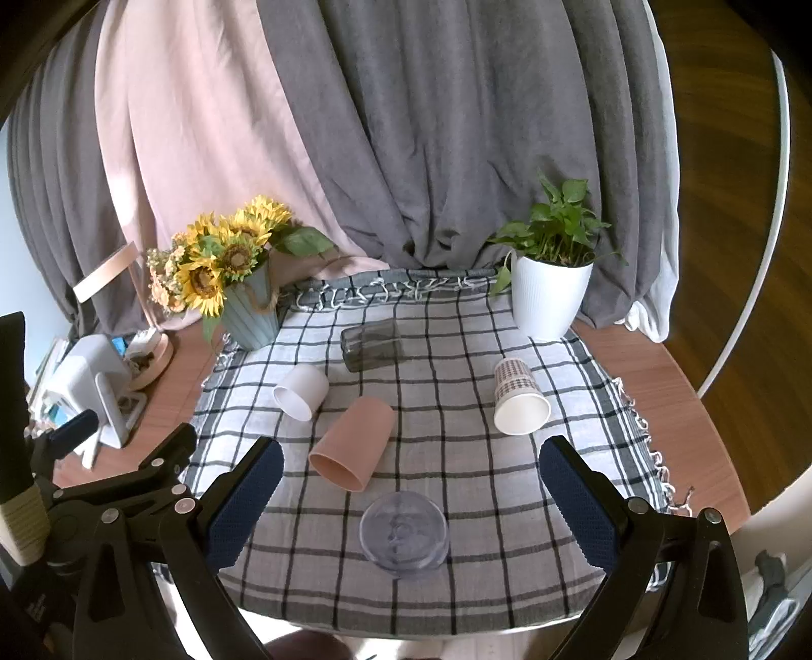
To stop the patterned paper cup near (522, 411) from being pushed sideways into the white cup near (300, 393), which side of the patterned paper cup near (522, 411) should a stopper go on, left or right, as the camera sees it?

Left.

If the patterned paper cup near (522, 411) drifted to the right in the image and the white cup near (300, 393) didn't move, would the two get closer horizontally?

No.

